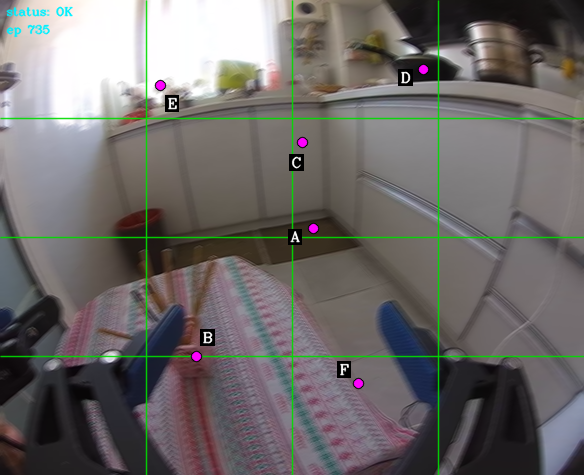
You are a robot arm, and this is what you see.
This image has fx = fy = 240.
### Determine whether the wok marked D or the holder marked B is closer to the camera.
holder

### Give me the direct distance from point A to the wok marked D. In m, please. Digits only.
1.064

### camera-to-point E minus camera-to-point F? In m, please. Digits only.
0.729

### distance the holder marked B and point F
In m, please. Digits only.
0.487

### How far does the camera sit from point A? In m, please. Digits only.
1.446

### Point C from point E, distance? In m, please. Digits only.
1.197

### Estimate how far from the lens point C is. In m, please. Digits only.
1.271

